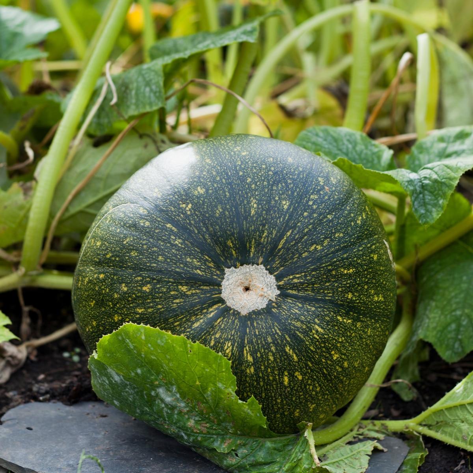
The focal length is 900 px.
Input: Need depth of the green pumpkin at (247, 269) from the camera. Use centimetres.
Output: 61.9 cm
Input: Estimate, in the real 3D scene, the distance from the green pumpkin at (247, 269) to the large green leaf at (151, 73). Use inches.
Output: 9.1 in
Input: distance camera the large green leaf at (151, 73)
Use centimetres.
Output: 76.6 cm
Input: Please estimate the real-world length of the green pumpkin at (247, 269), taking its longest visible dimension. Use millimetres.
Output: 214 mm
